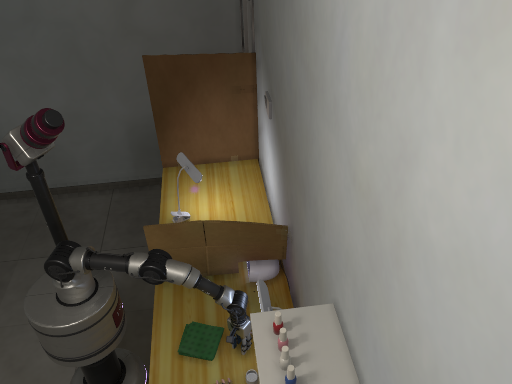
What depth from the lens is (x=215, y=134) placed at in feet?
9.299

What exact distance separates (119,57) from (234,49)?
0.854 m

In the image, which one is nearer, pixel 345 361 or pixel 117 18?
pixel 345 361

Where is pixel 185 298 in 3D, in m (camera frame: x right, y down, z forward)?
(-0.322, 0.486, 2.064)

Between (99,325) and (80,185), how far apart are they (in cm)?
247.4

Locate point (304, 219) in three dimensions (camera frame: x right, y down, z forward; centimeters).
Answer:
(17.2, 9.8, 160.5)

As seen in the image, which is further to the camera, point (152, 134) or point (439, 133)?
point (152, 134)

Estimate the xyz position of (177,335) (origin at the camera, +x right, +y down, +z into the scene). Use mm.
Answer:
(-331, 605, 1907)

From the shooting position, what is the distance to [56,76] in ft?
11.050

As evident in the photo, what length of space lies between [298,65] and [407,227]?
2.814 ft

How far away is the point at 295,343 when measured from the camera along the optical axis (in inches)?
46.58

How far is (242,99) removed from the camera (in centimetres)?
271.6

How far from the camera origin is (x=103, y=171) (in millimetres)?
3907

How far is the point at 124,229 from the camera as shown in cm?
357.9

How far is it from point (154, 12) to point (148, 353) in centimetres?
228.1

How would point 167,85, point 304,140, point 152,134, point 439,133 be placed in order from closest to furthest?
1. point 439,133
2. point 304,140
3. point 167,85
4. point 152,134

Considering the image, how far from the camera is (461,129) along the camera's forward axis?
538 millimetres

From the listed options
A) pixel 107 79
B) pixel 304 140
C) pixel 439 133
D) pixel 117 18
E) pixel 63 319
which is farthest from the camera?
pixel 107 79

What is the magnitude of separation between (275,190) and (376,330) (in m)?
1.436

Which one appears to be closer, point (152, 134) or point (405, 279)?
point (405, 279)

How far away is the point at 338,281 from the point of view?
1.207 metres

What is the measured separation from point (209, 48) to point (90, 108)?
3.452ft

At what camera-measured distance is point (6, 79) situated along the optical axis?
3334mm
